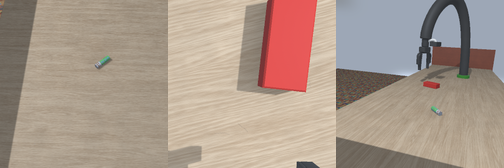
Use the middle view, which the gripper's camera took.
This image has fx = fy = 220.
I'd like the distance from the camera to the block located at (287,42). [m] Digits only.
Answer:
0.188
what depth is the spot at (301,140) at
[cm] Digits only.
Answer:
22.1
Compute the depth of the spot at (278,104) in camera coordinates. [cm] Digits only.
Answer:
21.5
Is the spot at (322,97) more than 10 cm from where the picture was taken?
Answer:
Yes.
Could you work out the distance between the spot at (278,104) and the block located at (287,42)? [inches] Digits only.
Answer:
2.4
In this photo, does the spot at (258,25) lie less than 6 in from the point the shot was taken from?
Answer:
No.
